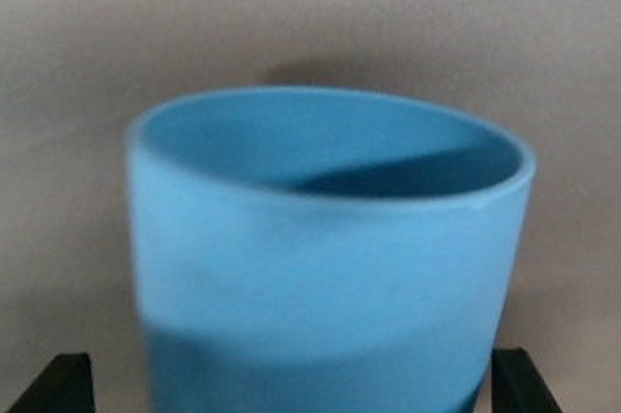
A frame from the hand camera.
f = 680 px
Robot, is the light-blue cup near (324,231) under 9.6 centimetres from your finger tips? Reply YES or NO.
YES

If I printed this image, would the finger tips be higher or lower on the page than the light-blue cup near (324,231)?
lower

